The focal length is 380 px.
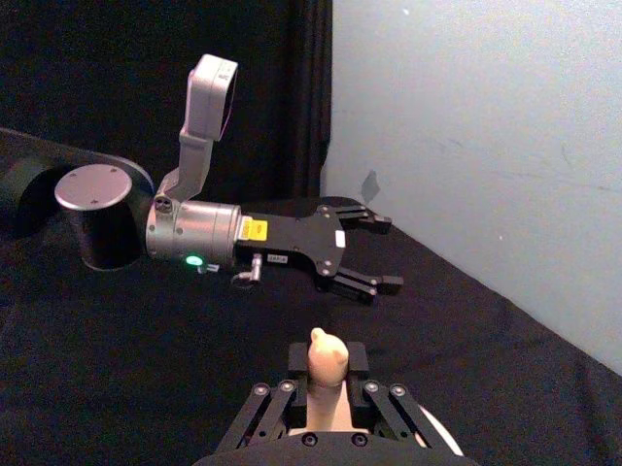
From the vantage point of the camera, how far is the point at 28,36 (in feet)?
2.276

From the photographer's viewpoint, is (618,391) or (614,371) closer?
(618,391)

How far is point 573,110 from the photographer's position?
41.5cm

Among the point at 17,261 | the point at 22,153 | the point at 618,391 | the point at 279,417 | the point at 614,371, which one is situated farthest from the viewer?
the point at 17,261

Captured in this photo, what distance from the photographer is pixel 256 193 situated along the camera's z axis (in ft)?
3.246

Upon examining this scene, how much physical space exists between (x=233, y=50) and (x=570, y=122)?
0.679 meters

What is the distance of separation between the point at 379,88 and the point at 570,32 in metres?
0.365

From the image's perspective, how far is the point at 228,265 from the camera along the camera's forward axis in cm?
34.2

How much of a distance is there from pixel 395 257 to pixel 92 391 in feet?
1.471

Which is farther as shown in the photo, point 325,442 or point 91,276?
point 91,276

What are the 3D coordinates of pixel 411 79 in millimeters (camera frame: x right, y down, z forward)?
(176, -264, 651)

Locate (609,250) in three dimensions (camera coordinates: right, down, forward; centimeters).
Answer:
(31.8, 1.9, 40.0)

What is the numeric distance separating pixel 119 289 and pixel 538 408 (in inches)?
18.82

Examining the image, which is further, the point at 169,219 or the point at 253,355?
the point at 253,355

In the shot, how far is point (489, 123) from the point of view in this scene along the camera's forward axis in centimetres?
51.8

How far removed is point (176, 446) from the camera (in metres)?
0.293

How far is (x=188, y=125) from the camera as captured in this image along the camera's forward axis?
0.248 meters

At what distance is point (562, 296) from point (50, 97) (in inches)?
36.36

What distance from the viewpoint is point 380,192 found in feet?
2.567

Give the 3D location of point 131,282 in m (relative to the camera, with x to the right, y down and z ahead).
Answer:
(-0.230, 0.064, 0.496)

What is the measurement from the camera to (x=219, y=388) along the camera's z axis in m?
0.349

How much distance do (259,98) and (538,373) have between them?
2.533 feet

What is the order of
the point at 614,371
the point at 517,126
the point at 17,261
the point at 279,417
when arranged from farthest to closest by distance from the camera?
the point at 17,261
the point at 517,126
the point at 614,371
the point at 279,417
